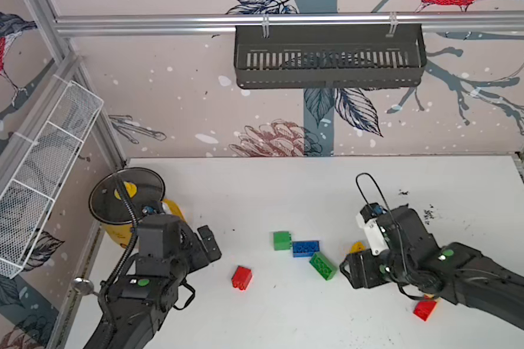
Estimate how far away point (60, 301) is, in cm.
100.0
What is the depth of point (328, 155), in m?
1.279
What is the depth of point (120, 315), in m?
0.548
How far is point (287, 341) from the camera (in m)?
0.892
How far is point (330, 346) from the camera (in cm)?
88.7
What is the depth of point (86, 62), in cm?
103.6
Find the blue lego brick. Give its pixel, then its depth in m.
(300, 249), 1.015 m
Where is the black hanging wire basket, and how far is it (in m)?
(266, 55), 0.957 m
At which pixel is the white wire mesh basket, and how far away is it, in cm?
(51, 158), 92.1 cm
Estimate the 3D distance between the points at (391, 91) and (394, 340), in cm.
62.1
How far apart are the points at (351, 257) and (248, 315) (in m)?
0.296
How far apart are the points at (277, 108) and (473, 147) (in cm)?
58.6
